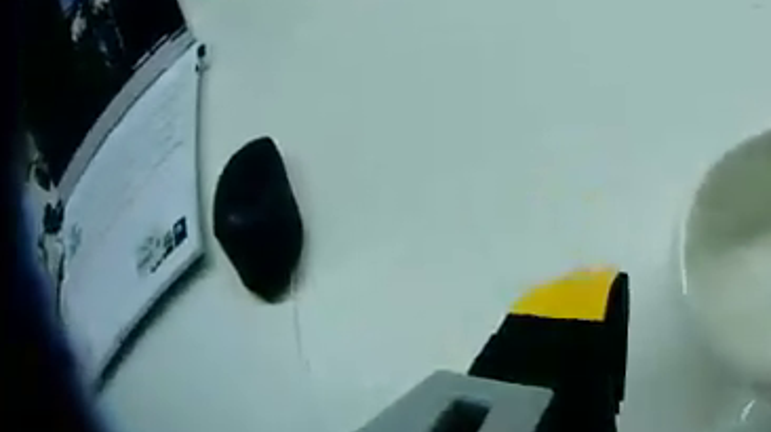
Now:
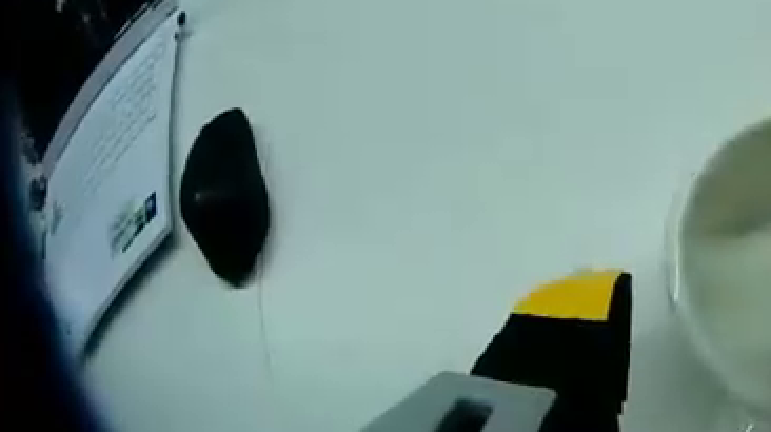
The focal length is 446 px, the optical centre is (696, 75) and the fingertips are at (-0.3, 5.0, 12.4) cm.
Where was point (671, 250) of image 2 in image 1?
[677, 251]
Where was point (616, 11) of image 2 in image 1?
[621, 37]
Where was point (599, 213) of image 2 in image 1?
[609, 221]
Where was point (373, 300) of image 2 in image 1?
[402, 311]
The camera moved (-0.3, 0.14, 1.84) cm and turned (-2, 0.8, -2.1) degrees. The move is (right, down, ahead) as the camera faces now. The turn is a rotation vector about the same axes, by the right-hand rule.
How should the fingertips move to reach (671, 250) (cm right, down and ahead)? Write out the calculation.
Same point in image 1: (677, 251)
Lens distortion: small
Without the rotation = (677, 251) rotated by (2, -0.8, 2.1) degrees = (665, 232)
Shift in y = 232 − 250 = -18 px
Pixels from centre = 232 − 75 = 157 px
Depth = (focal length × move down − pixels from centre × move ahead) ÷ shift = (446 × 0.14 − 157 × 1.84) ÷ (-18) = (62.44 − 288.88) ÷ (-18) = -226.44 ÷ (-18) = 12.6 cm
Right of the camera ≈ -0.8 cm
Down from the camera ≈ 5.3 cm
From the fingertips = (right, down, depth) − fingertips = (-0.8, 5.3, 12.6) − (-0.3, 5.0, 12.4) = (-0.5, 0.3, 0.2) cm
Between the fingers? yes
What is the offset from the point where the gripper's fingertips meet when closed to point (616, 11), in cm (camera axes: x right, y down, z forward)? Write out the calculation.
Same point in image 1: (621, 37)
Lens distortion: small
Without the rotation = (621, 37) rotated by (2, -0.8, 2.1) degrees = (616, 18)
Shift in y = 18 − 11 = 7 px, too small to triangulate
Depth ≈ 25.8 cm
Right of the camera = (x − centre x) × depth ÷ focal length = (616 − 696) × 25.8 ÷ 446 = -4.6 cm
Down from the camera = (y − centre y) × depth ÷ focal length = (11 − 75) × 25.8 ÷ 446 = -3.7 cm
From the fingertips = (right, down, depth) − fingertips = (-4.6, -3.7, 25.8) − (-0.3, 5.0, 12.4) = (-4.3, -8.7, 13.4) cm
Between the fingers? no
